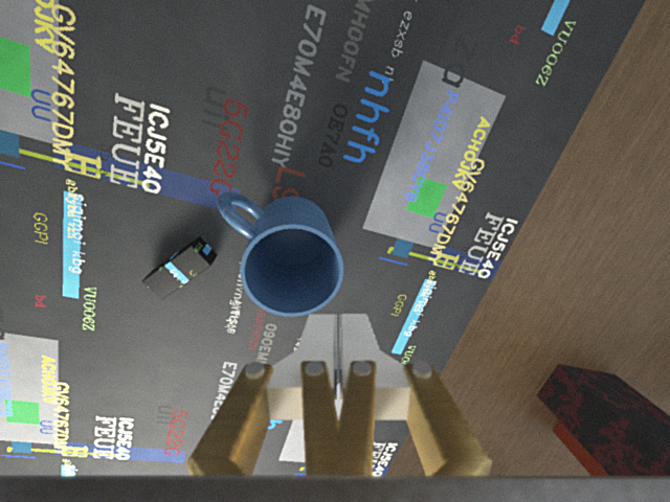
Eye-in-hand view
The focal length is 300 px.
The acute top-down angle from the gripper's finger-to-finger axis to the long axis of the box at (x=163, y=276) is 33°.
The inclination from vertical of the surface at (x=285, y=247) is 90°.
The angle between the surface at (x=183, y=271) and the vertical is 90°.
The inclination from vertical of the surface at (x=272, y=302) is 0°.
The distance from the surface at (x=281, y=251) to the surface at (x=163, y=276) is 11.1 cm.
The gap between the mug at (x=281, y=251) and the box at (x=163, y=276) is 4.2 cm.
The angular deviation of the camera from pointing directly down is 23°.
